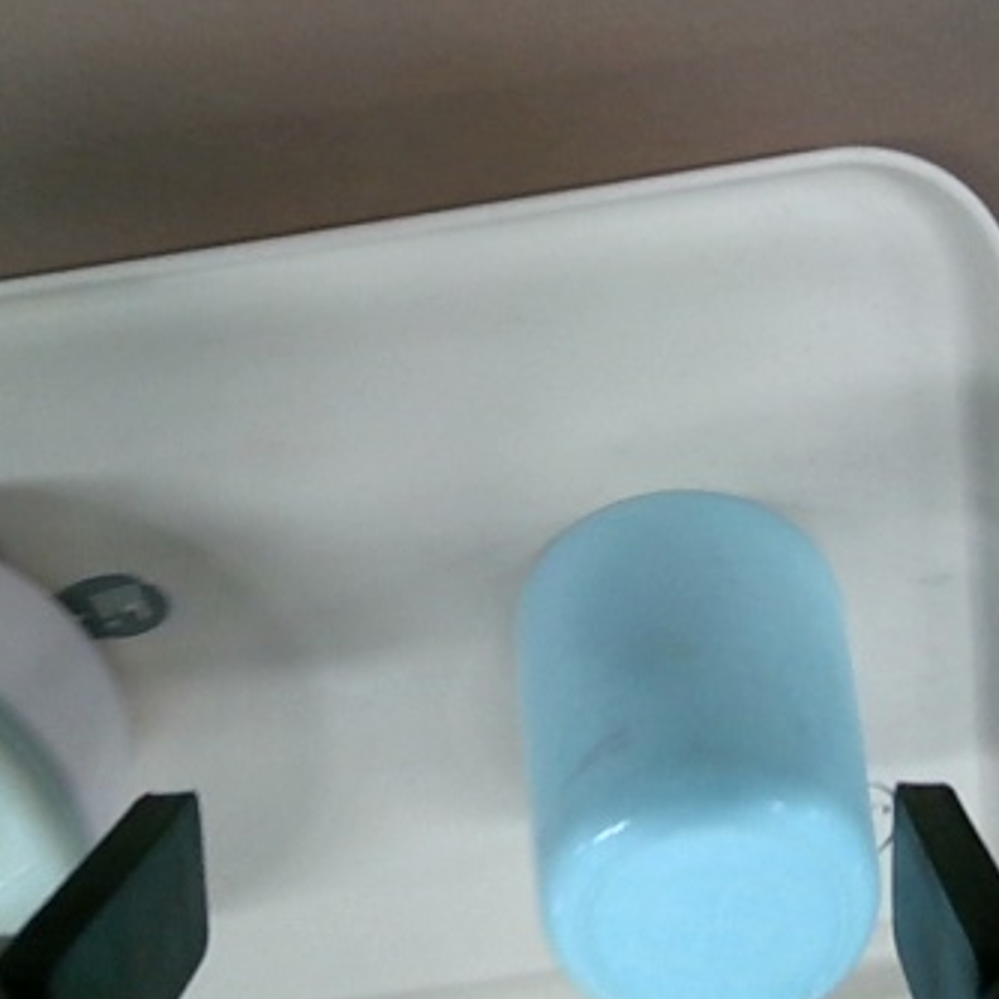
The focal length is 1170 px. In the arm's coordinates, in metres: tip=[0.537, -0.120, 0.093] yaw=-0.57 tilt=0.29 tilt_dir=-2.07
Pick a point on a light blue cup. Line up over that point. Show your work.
Light blue cup: pixel (694, 745)
Where the gripper would land: (568, 499)
Offset right in the image ≈ 0.021 m
Offset up in the image ≈ -0.008 m
Image right, in the arm's axes = (cos(yaw), sin(yaw)) = (cos(-0.57), sin(-0.57)) = (0.842, -0.540)
Image up, in the arm's axes = (-sin(yaw), cos(yaw)) = (0.540, 0.842)
Move = offset right * image right + offset up * image up = 0.021 * (0.842, -0.540) + (-0.008) * (0.540, 0.842) = (0.013, -0.018) m
Goal = tip + move = (0.537, -0.120) + (0.013, -0.018) = (0.550, -0.138) m
Length of the move = sqrt(0.013^2 + (-0.018)^2) = 0.022 m
Lined up already (within 0.02 m)? 0.022 >= 0.02, so no
